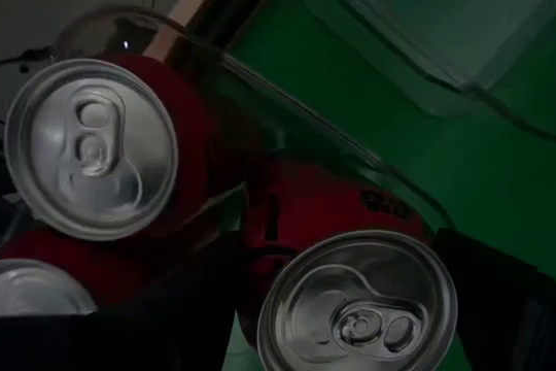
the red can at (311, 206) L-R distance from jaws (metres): 0.007 to the left
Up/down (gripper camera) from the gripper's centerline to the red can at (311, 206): up
